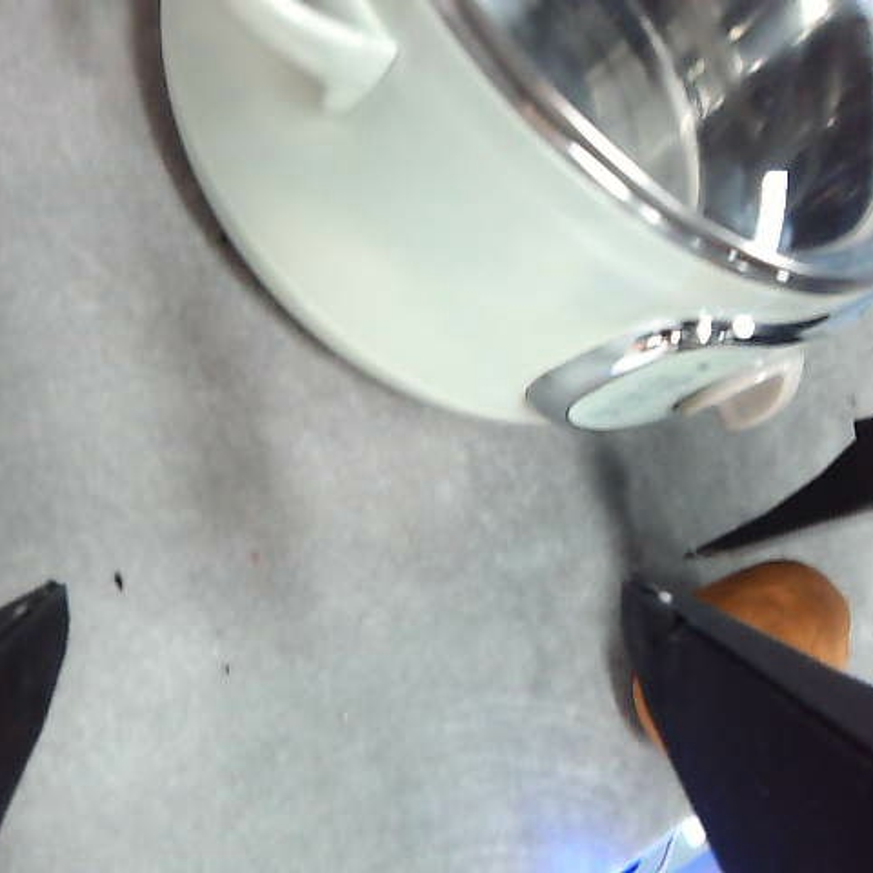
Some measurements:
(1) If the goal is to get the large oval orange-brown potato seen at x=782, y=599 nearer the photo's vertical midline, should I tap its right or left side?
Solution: right
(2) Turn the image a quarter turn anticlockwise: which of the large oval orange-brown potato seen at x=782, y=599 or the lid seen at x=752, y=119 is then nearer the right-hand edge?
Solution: the large oval orange-brown potato
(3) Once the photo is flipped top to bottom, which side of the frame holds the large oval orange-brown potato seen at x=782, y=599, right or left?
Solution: right
